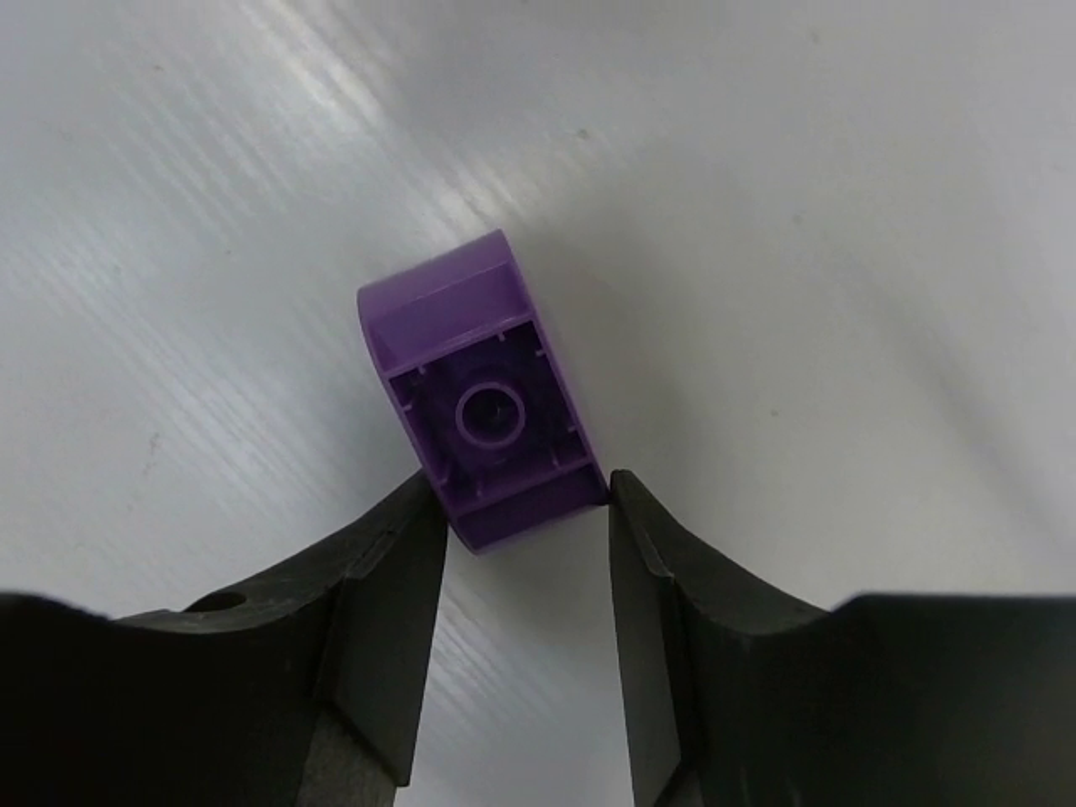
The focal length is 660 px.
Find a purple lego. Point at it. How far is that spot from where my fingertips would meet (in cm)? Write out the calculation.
Where the fingertips would meet: pixel (526, 483), depth ≈ 14.9 cm
Purple lego: pixel (458, 345), depth ≈ 12.0 cm
Forward = object depth - fingertip depth = 12.0 - 14.9 = -2.9 cm
Right of the fingertips ≈ -1.1 cm
Down from the fingertips ≈ -2.9 cm
Distance = √(forward² + right² + down²) = √((-2.9)² + (-1.1)² + (-2.9)²) = 4.2 cm
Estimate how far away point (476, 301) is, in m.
0.123
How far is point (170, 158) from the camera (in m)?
0.137
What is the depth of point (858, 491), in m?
0.161
